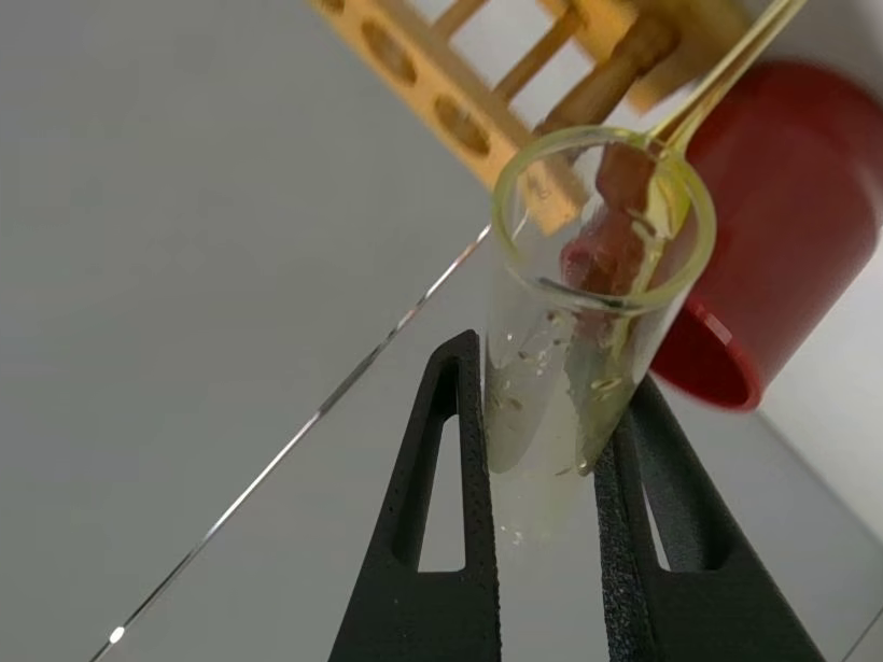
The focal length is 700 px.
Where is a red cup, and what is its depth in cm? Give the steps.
Pixel: (801, 157)
Endpoints: (670, 381), (850, 82)
Size in pixels = sqrt((850 - 670)^2 + (381 - 82)^2) = 349 px
Actual size: about 11.4 cm
Depth = focal length * actual size / size in pixels = 700 * 11.4 / 349 = 22.9 cm
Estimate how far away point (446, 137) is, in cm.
22.6
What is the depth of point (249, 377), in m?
0.415
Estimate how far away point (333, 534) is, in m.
0.435
